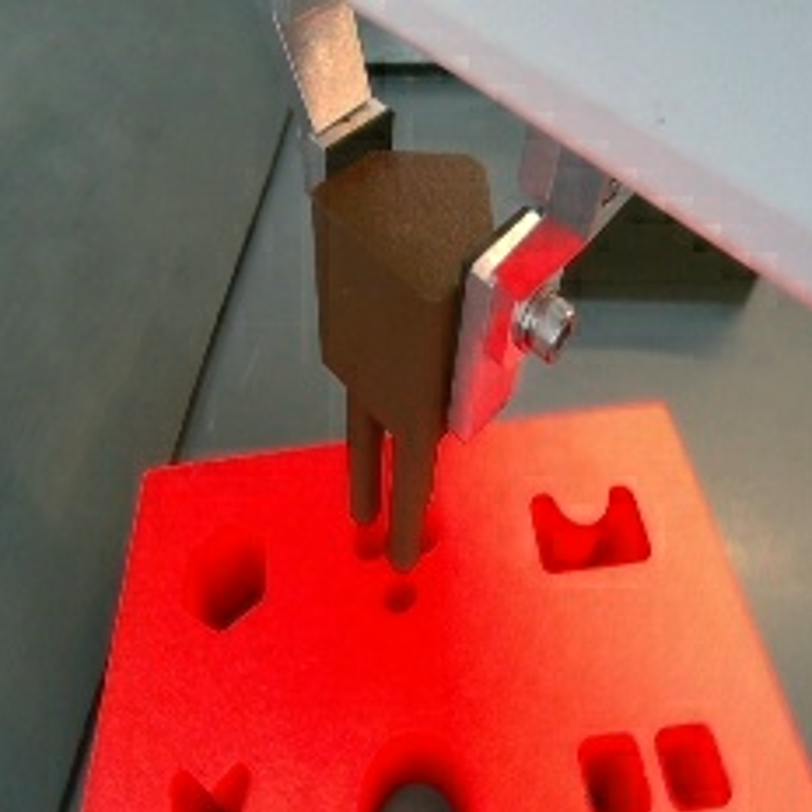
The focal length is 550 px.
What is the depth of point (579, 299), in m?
0.345
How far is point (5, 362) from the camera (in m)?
0.248
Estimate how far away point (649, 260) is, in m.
0.323
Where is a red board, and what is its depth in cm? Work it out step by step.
Location: (596, 705)
Edge pixels: (113, 651), (761, 651)
Size in the image = 761 - 113 = 648 px
Actual size ≈ 22.9 cm
Depth = focal length × actual size / size in the image = 550 × 22.9 / 648 = 19.4 cm
